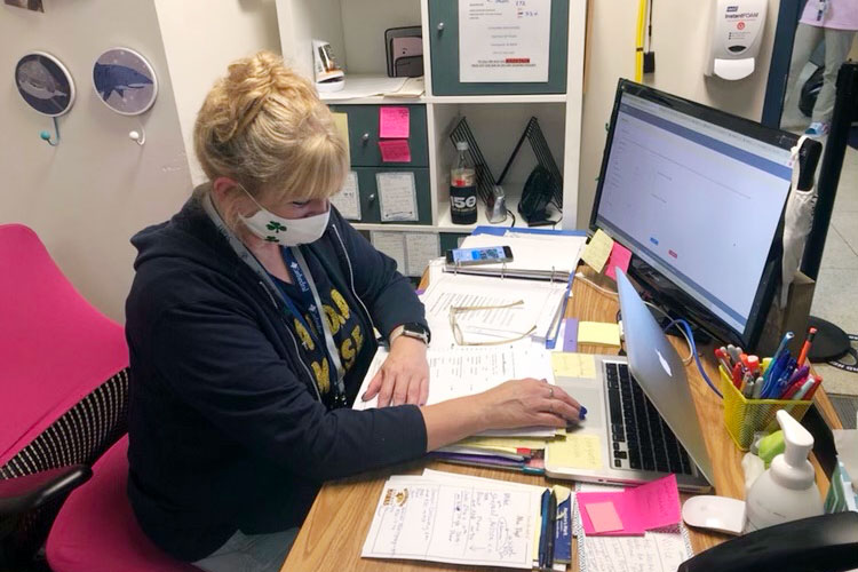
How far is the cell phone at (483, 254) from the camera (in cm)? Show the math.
Edges: (446, 258), (512, 254)
Real size across the line of sight ≈ 15.9 cm
Size in pixels = sqrt((512 - 446)^2 + (258 - 254)^2) = 66 px
Focal length ≈ 640 px
Depth = focal length * real size / size in pixels = 640 * 15.9 / 66 = 154.2 cm
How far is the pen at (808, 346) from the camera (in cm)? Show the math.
Edges: (813, 326), (799, 366)
Real size across the line of sight ≈ 5.7 cm
Size in pixels = sqrt((813 - 799)^2 + (366 - 326)^2) = 42 px
Depth = focal length * real size / size in pixels = 640 * 5.7 / 42 = 86.9 cm
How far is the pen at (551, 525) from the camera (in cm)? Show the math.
Edges: (553, 489), (549, 570)
Real size across the line of sight ≈ 10.3 cm
Size in pixels = sqrt((553 - 549)^2 + (570 - 489)^2) = 81 px
Depth = focal length * real size / size in pixels = 640 * 10.3 / 81 = 81.4 cm
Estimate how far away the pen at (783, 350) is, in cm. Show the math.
Edges: (792, 331), (775, 365)
Real size across the line of sight ≈ 5.1 cm
Size in pixels = sqrt((792 - 775)^2 + (365 - 331)^2) = 38 px
Depth = focal length * real size / size in pixels = 640 * 5.1 / 38 = 85.9 cm
